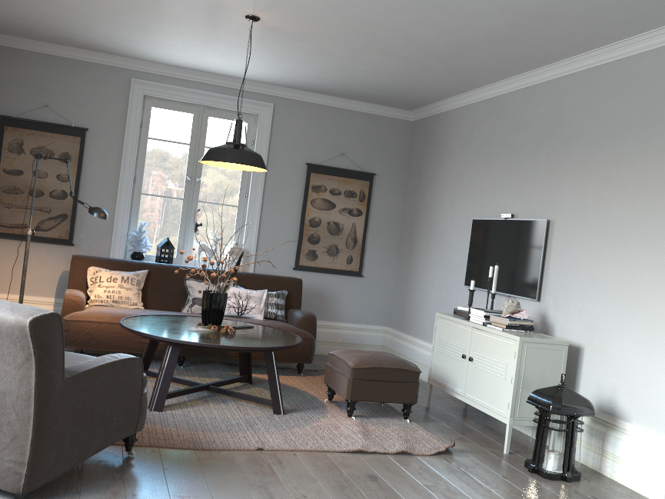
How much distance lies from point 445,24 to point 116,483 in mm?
3415

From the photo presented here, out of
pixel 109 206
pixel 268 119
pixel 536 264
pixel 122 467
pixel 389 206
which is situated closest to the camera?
pixel 122 467

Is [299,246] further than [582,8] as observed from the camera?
Yes

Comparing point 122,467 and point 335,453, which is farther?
point 335,453

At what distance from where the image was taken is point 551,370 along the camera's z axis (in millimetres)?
4499

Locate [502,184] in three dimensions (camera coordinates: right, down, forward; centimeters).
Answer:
(142, -55, 574)

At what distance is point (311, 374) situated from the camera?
242 inches

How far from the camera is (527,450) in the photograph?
4587mm

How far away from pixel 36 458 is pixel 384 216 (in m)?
5.23

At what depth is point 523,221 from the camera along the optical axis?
5.34 meters

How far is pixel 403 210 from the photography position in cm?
754

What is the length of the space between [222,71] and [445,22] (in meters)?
2.82

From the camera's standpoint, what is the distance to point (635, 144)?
4359 mm

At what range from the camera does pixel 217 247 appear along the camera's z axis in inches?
275

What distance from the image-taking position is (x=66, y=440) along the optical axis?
2.90m

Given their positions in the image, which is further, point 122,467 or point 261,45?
point 261,45

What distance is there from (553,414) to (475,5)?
2480 mm

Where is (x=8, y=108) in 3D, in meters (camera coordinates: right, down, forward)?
(-3.03, -1.32, 6.25)

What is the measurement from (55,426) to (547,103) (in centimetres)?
416

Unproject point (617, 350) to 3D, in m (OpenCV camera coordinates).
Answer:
(1.77, 0.63, 4.31)

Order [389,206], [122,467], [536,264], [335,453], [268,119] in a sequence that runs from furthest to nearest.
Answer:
[389,206]
[268,119]
[536,264]
[335,453]
[122,467]

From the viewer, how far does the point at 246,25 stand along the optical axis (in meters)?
5.05

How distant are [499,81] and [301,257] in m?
2.70
